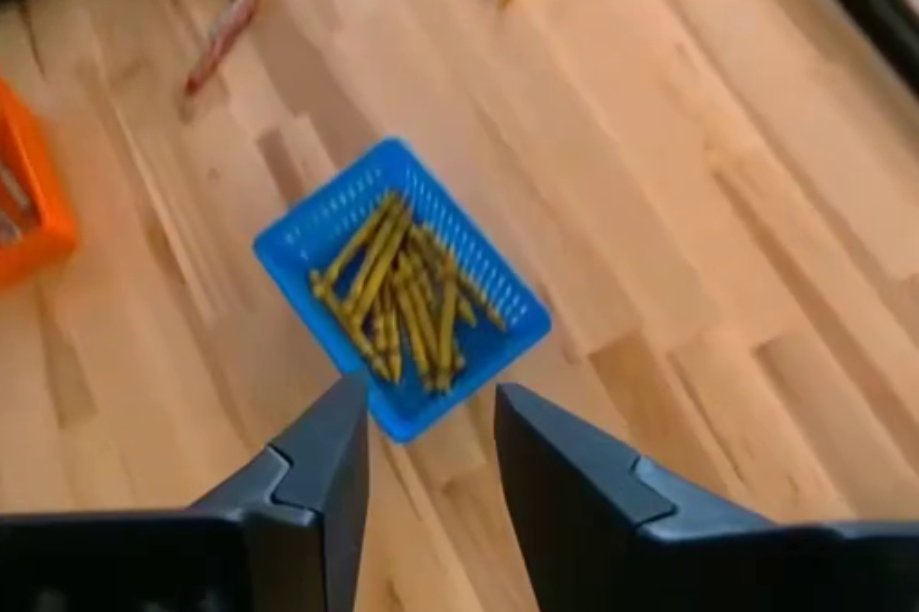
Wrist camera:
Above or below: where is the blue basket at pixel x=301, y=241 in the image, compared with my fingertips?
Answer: above
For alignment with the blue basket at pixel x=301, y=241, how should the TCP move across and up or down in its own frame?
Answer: left 6.9 centimetres; down 4.2 centimetres
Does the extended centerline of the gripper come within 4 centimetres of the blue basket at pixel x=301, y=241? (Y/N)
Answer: N
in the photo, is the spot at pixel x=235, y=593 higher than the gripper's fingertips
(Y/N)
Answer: N
